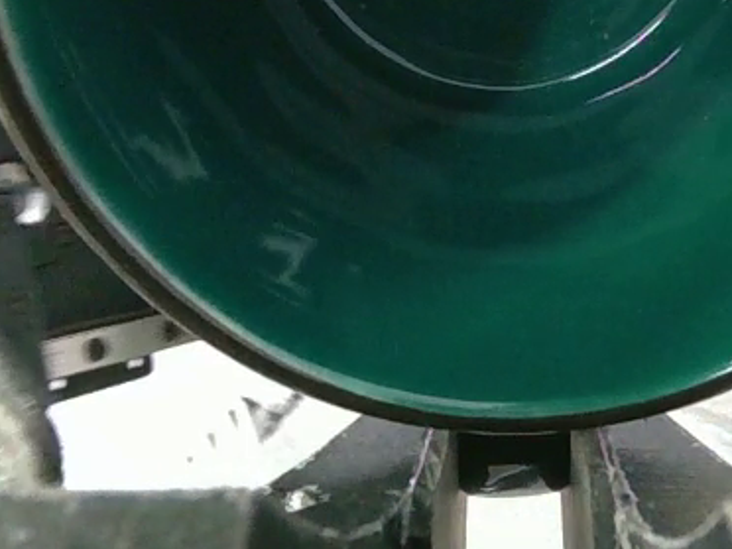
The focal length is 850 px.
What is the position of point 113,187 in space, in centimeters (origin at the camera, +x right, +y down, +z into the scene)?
(-2.4, -0.9, 9.0)

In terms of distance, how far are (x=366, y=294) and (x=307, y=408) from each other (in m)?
0.67

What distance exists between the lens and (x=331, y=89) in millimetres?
129

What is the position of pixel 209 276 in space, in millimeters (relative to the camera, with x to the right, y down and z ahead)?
(-16, 0, 94)

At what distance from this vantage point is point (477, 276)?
4.32 inches

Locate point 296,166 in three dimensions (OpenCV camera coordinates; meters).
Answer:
(-0.009, -0.014, 0.116)

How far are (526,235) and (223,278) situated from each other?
42 mm

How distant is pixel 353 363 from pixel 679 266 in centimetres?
4.2

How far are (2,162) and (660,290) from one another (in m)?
0.17

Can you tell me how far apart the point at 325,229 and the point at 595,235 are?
36mm

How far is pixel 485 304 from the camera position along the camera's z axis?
0.345 ft

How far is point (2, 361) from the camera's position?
0.447 feet

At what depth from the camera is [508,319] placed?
10.2 centimetres

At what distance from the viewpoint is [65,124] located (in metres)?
0.09

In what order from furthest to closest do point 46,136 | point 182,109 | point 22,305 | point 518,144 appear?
1. point 22,305
2. point 518,144
3. point 182,109
4. point 46,136

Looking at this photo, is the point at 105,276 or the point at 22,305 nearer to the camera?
the point at 22,305

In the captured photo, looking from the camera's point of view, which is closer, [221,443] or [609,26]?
[609,26]

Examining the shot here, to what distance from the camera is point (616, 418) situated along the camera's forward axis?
0.290ft

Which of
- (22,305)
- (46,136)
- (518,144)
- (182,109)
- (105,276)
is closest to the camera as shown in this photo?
(46,136)

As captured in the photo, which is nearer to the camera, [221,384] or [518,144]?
[518,144]

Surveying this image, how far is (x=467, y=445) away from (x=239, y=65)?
6.0cm

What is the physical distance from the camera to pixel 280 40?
4.94 inches

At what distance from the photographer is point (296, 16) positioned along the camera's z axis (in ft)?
0.43
